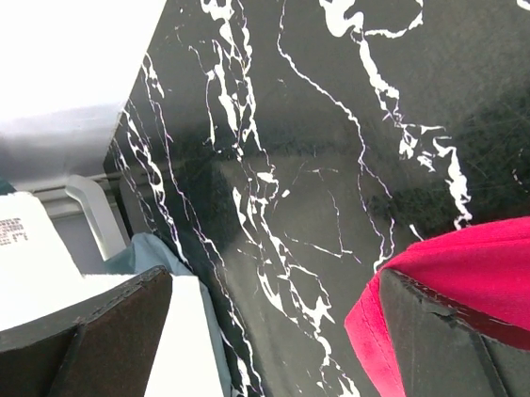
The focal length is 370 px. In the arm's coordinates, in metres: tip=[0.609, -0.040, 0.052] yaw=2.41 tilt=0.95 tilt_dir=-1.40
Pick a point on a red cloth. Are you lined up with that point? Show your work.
Red cloth: pixel (511, 270)
Spot straight below the gripper: (335, 253)
Gap right in the picture ≈ 0.076 m
Gap up in the picture ≈ 0.022 m (as if seen from straight overhead; perspective puts the point's pixel below the landing spot)
Picture right, in the arm's axes = (cos(yaw), sin(yaw)) = (cos(2.41), sin(2.41)) = (-0.744, 0.668)
Picture up, in the arm's axes = (-sin(yaw), cos(yaw)) = (-0.668, -0.744)
Move = gap right * picture right + gap up * picture up = 0.076 * (-0.744, 0.668) + 0.022 * (-0.668, -0.744) = (-0.071, 0.034) m
Target = tip + move = (0.609, -0.040) + (-0.071, 0.034) = (0.538, -0.006) m
Length of the move = sqrt((-0.071)^2 + 0.034^2) = 0.079 m
Lined up (within 0.02 m)? 0.079 >= 0.02, so no
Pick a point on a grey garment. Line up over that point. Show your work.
Grey garment: pixel (148, 251)
Spot straight below the gripper: (335, 253)
Gap right in the picture ≈ -0.193 m
Gap up in the picture ≈ -0.058 m
Picture right, in the arm's axes = (cos(yaw), sin(yaw)) = (cos(2.41), sin(2.41)) = (-0.744, 0.668)
Picture up, in the arm's axes = (-sin(yaw), cos(yaw)) = (-0.668, -0.744)
Move = gap right * picture right + gap up * picture up = -0.193 * (-0.744, 0.668) + (-0.058) * (-0.668, -0.744) = (0.182, -0.086) m
Target = tip + move = (0.609, -0.040) + (0.182, -0.086) = (0.791, -0.126) m
Length of the move = sqrt(0.182^2 + (-0.086)^2) = 0.201 m
Already lined up (within 0.02 m)? 0.201 >= 0.02, so no
